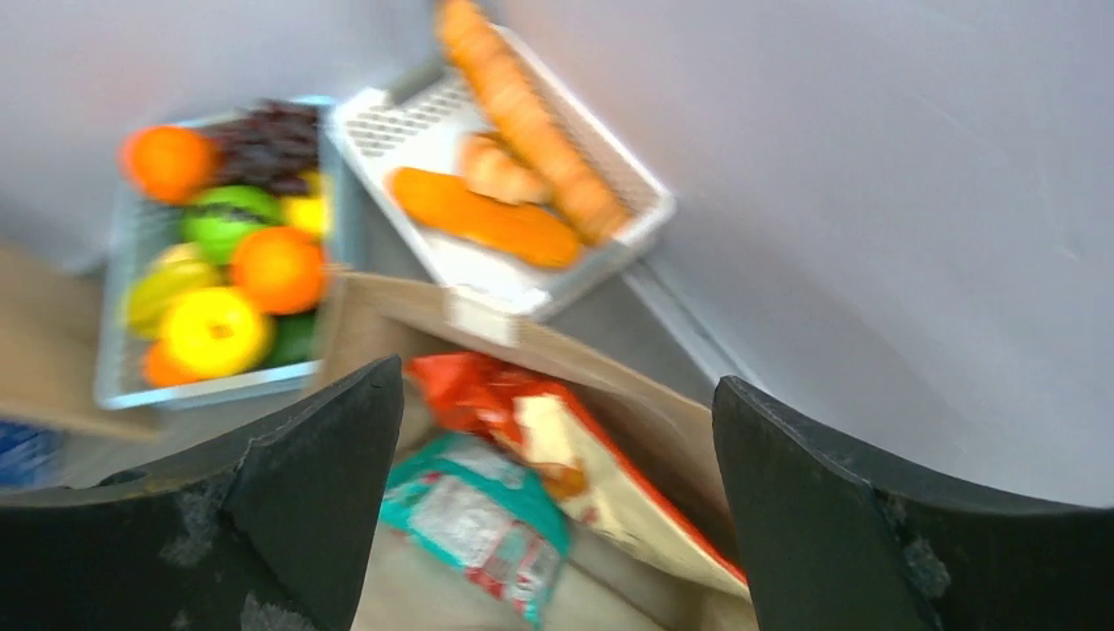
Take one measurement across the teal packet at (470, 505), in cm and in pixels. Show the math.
Real span ≈ 14.4 cm
Endpoints: (404, 460), (560, 567)
Span in the image = √((560 − 404)² + (567 − 460)²) = 189 px
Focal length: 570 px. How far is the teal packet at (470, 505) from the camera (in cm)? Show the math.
Distance = focal length × real span ÷ span in the image = 570 × 14.4 ÷ 189 = 43.4 cm
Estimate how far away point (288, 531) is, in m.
0.090
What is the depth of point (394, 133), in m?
0.624
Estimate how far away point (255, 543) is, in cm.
8.1
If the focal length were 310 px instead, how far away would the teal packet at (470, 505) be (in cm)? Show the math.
Distance = focal length × real span ÷ span in the image = 310 × 14.4 ÷ 189 = 23.6 cm
